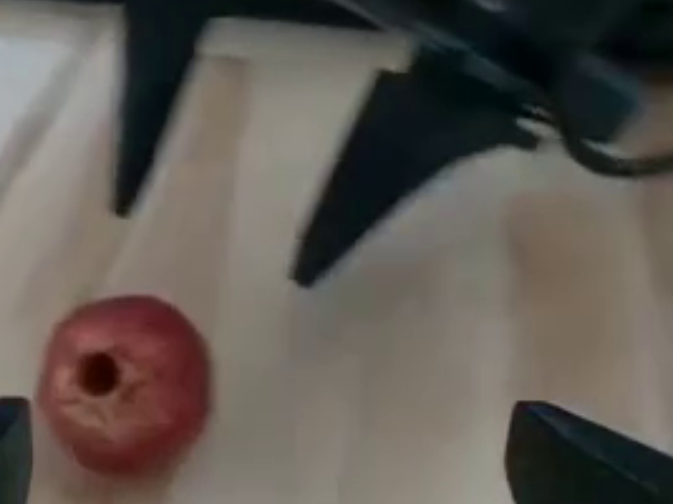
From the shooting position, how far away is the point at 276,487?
216 millimetres

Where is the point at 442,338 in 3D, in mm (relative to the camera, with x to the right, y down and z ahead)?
(31, 27, 257)

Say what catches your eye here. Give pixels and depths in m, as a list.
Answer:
- fruit [124,384]: 0.188 m

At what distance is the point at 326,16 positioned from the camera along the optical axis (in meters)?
0.380

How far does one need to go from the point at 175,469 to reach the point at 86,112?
0.560 ft

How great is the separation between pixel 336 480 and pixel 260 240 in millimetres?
93

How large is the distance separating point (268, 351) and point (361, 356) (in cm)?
2.8

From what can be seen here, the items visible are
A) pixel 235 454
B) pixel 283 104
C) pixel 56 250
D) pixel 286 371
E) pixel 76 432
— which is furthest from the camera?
pixel 283 104

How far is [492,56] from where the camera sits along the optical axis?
228mm

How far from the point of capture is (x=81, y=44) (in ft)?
1.187

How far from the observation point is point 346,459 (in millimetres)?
225

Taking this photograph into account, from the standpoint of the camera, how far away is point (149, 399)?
0.188 metres

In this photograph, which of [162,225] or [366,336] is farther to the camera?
[162,225]

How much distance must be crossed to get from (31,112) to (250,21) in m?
0.114

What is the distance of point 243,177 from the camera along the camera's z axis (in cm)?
30.4

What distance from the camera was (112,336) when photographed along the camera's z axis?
19.0 cm

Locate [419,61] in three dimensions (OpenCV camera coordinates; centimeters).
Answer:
(2.2, -5.4, 24.4)

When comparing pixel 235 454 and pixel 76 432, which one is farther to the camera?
pixel 235 454
